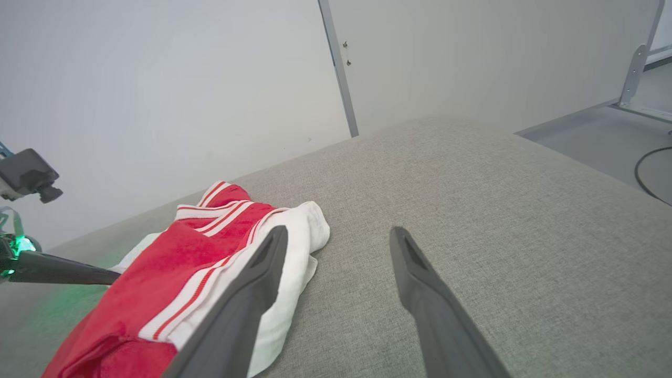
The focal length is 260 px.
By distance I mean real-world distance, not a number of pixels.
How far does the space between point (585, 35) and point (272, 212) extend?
1.03 meters

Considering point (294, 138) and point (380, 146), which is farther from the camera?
point (294, 138)

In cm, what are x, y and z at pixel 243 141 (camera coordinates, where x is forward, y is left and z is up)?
(58.4, 20.4, 10.3)

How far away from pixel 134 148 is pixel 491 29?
0.88 meters

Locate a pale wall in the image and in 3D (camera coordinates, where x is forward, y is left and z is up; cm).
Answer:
(157, 78), at (48.7, 33.7, 20.7)

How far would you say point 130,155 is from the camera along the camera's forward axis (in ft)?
1.77

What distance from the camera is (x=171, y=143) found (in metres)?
0.55

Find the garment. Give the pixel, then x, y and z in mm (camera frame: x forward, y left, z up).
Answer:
[173, 252], at (196, 122, -49)

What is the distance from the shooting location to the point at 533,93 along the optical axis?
0.76 metres

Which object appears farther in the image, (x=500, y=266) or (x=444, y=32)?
(x=444, y=32)

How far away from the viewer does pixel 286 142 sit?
0.61m

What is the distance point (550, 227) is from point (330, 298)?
17.6 cm

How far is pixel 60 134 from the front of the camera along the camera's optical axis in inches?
19.11

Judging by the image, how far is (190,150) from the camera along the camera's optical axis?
565 mm

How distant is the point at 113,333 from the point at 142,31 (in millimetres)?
520

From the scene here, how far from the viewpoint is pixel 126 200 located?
22.75 inches

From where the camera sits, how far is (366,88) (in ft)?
2.06

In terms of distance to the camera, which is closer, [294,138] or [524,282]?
[524,282]

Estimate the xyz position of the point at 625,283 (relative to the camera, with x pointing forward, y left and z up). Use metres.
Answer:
(0.150, -0.178, -0.059)
